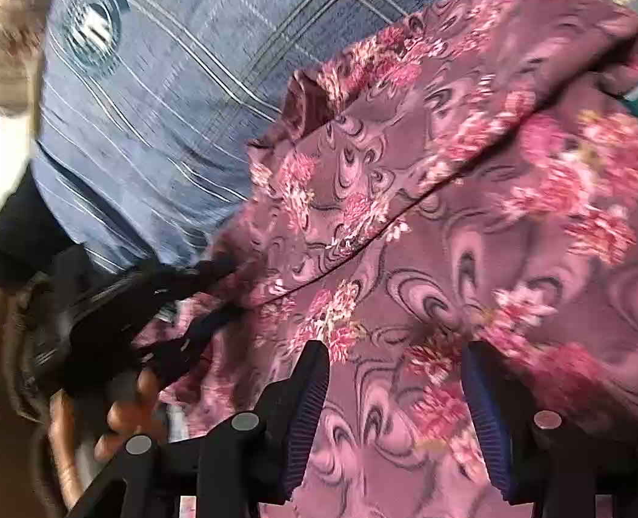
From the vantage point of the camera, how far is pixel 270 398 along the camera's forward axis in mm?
90

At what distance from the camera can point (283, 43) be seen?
28.5 centimetres

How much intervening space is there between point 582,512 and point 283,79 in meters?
0.35

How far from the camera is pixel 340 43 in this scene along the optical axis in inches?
10.77

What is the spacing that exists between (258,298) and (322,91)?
17.6 centimetres

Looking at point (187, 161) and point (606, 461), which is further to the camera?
point (187, 161)

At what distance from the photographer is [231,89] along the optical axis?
0.34 m

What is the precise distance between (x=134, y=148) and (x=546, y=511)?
1.758 feet

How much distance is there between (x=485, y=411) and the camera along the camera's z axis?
0.251 ft

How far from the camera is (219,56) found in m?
0.31

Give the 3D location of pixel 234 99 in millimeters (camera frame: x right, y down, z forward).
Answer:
(-90, -157, 343)

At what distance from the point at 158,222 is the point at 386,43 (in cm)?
43.0

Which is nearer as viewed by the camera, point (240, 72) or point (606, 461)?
point (606, 461)

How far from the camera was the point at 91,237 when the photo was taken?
0.57m

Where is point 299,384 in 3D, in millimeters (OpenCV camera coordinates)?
(-6, 33, 95)

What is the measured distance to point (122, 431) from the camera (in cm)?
17.6

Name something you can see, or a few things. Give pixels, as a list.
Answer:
- pink flowery garment [506, 232]

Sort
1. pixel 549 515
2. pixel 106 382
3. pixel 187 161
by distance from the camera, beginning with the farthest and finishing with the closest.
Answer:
pixel 187 161
pixel 106 382
pixel 549 515
